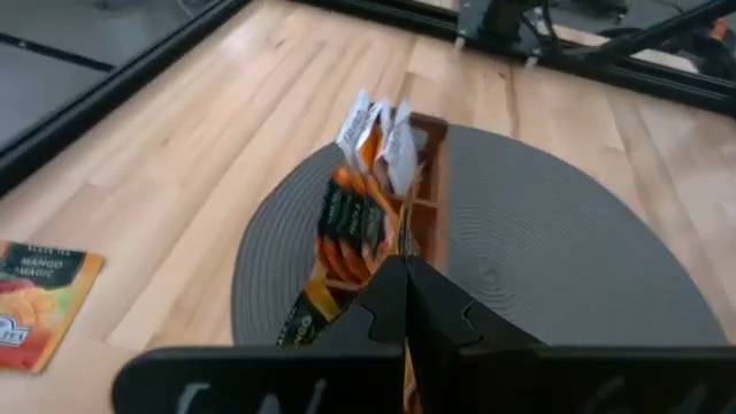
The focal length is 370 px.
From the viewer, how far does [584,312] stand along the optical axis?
28.1 cm

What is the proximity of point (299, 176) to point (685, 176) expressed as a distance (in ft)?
1.423

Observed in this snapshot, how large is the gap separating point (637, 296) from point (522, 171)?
5.80 inches

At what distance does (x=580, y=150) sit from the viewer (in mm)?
423

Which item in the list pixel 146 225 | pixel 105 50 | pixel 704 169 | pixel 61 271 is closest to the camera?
pixel 61 271

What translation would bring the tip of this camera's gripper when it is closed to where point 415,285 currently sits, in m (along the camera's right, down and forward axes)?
(0.000, -0.002, -0.026)

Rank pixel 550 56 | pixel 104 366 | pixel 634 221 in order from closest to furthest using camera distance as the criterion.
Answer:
pixel 104 366
pixel 634 221
pixel 550 56

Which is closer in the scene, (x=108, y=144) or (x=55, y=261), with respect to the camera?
(x=55, y=261)

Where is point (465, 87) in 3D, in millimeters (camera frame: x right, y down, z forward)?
(120, -155, 472)

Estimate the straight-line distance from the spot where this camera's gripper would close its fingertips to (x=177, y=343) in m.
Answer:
0.181

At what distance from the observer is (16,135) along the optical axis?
28.5 centimetres

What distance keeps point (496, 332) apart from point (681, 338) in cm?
31.3

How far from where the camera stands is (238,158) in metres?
0.332

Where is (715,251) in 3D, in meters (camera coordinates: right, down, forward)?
(0.327, 0.039, 0.349)

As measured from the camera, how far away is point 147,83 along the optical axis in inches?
14.94

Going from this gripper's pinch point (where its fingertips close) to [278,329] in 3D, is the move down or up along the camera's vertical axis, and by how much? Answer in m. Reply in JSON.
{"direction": "down", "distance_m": 0.057}

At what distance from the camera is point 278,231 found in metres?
0.286

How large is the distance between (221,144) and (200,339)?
182mm

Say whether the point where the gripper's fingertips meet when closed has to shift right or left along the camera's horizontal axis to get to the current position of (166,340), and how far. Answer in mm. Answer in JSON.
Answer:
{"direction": "left", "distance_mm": 134}

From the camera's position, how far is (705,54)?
5.122 feet

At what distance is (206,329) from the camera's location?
0.231 meters

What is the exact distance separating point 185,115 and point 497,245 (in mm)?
312

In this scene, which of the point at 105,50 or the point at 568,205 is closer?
the point at 568,205

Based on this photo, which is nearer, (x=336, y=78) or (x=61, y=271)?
(x=61, y=271)

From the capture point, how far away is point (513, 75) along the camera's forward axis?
515 millimetres

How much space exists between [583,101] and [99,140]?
0.558 m

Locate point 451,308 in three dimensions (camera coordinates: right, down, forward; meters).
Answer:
(0.015, 0.019, 0.071)
